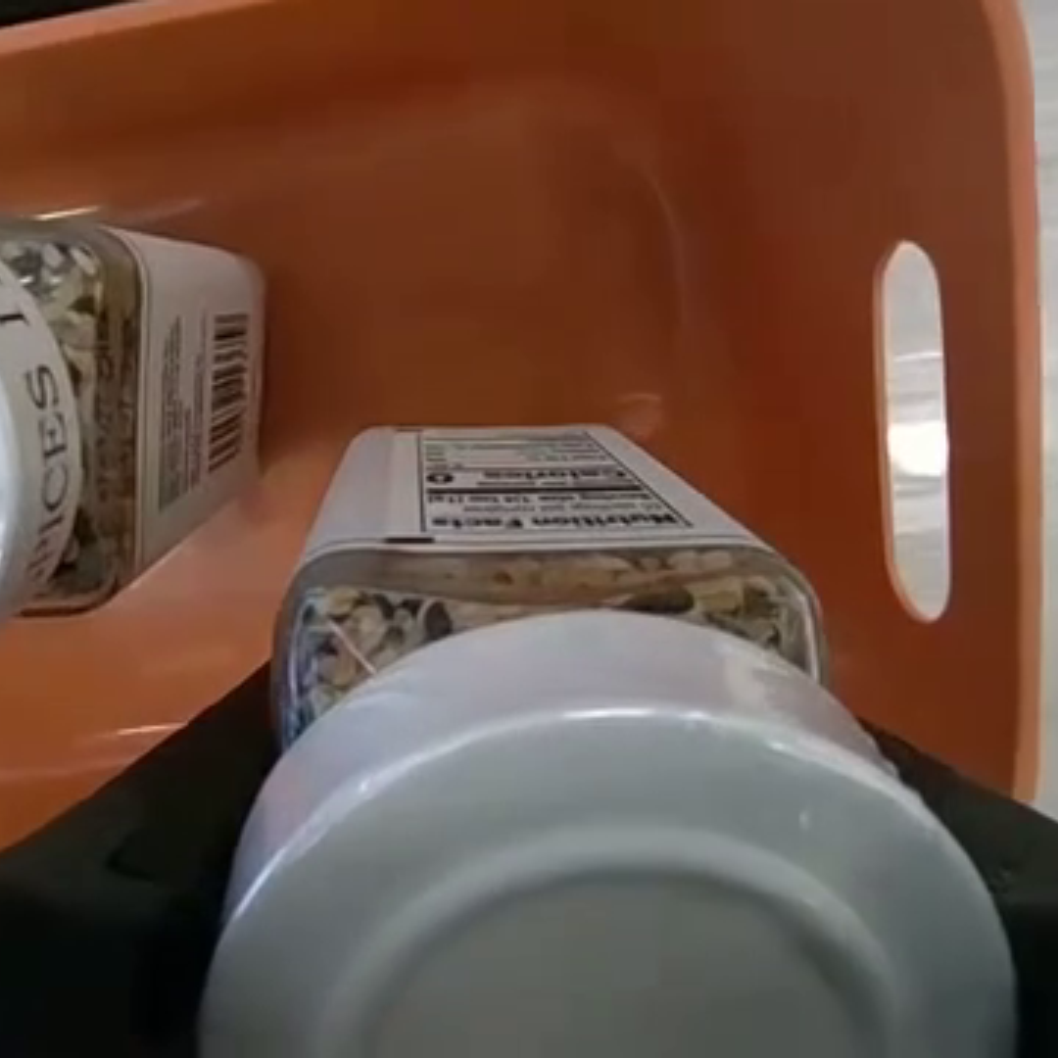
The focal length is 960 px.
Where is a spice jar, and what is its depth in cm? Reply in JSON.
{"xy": [492, 527], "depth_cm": 9.0}
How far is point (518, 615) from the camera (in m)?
0.080
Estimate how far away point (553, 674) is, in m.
0.063
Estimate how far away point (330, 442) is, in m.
0.183
